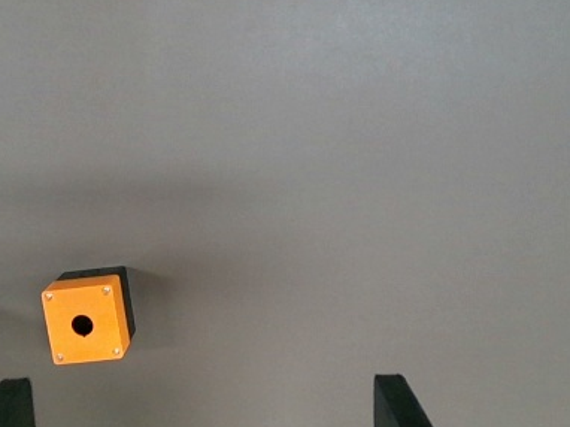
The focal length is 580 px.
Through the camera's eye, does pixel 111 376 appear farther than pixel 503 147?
Yes

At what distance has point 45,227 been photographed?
0.60 metres

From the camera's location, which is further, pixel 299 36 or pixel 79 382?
pixel 79 382

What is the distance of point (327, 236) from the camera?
24.41 inches

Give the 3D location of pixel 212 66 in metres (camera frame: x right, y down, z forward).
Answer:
(-0.074, -0.150, 0.577)

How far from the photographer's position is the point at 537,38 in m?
0.58

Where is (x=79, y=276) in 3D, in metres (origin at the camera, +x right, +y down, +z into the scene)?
(-0.219, 0.067, 0.606)

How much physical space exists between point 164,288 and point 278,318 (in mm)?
127

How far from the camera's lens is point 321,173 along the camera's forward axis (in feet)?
1.98

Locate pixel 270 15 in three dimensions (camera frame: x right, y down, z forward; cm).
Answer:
(-1.4, -19.9, 56.8)

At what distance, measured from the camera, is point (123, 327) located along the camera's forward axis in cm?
58.1

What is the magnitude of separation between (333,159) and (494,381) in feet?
1.00

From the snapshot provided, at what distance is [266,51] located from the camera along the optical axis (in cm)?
57.5

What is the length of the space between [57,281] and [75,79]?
0.686 ft

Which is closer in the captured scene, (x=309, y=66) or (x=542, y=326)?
(x=309, y=66)

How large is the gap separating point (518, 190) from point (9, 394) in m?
0.57

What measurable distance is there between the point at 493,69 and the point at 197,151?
0.31 m

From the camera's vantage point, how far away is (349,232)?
0.62 metres

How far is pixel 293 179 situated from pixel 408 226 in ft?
0.43

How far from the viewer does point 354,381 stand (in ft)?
2.16

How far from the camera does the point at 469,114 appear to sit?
23.51 inches
